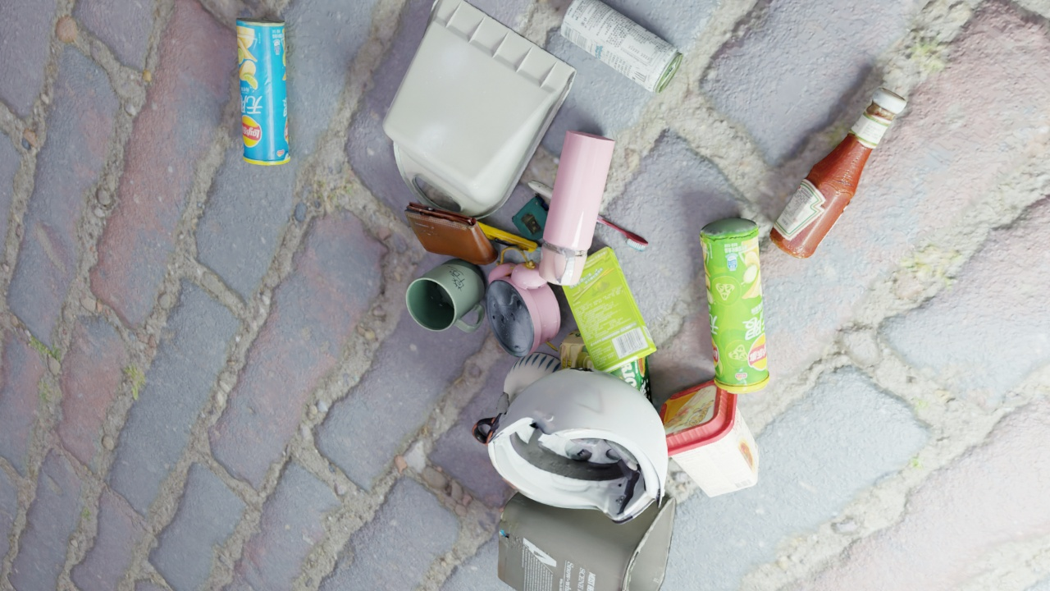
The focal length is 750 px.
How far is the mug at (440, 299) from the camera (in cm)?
111.9
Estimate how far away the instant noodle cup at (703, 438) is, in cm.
103.0
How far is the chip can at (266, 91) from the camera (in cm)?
115.1
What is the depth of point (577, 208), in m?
0.951
